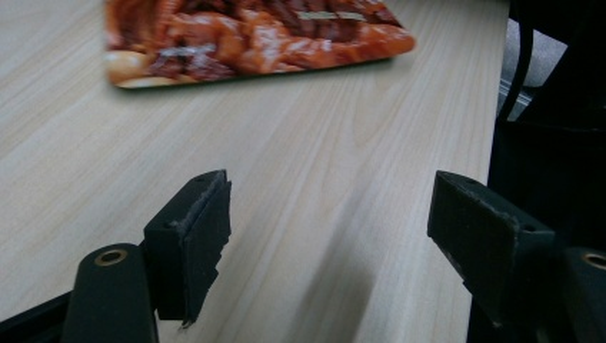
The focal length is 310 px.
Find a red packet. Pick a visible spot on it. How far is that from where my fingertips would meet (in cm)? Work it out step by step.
Where the fingertips would meet: pixel (331, 189), depth: about 11.2 cm
Red packet: pixel (250, 35), depth: about 15.8 cm
Ahead = object depth - fingertip depth = 15.8 - 11.2 = 4.6 cm
Right of the fingertips: about -3.7 cm
Down from the fingertips: about -7.6 cm
Distance = sqrt(ahead^2 + right^2 + down^2) = sqrt(4.6^2 + (-3.7)^2 + (-7.6)^2) = 9.6 cm
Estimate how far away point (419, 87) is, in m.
0.180
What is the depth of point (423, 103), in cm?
17.4
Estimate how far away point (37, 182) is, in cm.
11.4
